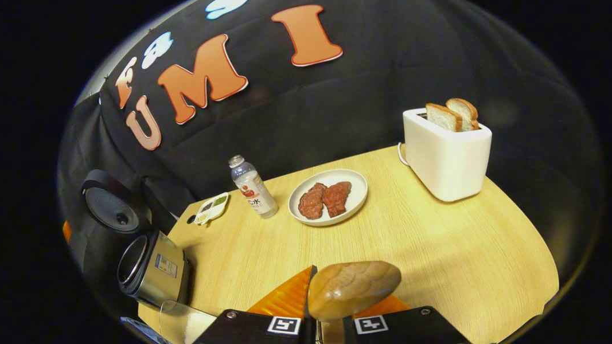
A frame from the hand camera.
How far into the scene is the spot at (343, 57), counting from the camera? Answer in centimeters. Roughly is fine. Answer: 45 cm
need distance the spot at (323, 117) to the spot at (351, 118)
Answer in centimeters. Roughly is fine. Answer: 9 cm
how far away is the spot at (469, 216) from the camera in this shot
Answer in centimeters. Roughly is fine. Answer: 22 cm
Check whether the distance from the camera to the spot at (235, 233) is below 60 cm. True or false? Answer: True
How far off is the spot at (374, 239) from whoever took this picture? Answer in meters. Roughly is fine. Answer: 0.28 m
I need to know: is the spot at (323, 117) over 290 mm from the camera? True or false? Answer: True
